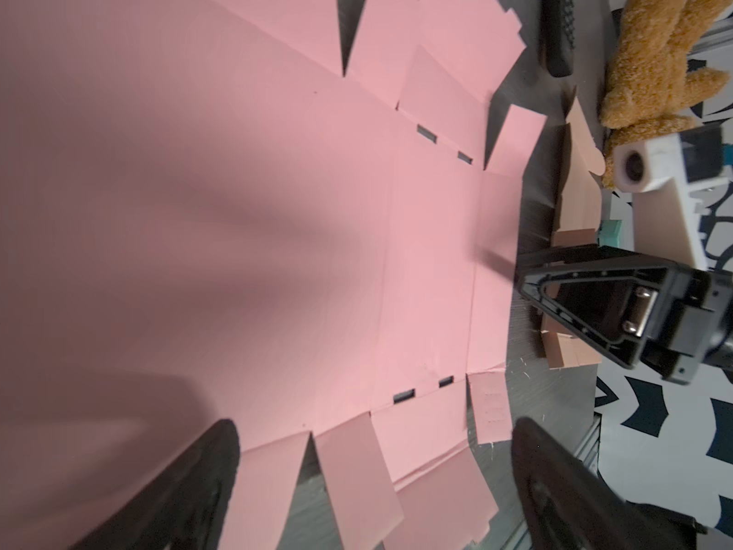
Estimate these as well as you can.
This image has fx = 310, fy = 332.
Input: Before grasping, in my camera's picture, do I need to go up or down to point straight at the cardboard blank at pixel (367, 510)?
Output: down
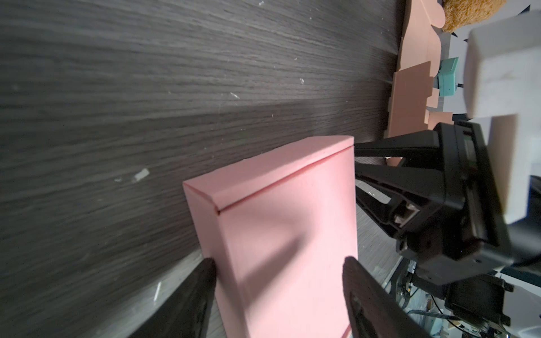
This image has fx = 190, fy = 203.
Input: Before grasping, in my camera's picture, do I need to go up or down to point straight at the box at pixel (273, 206)?
Output: up
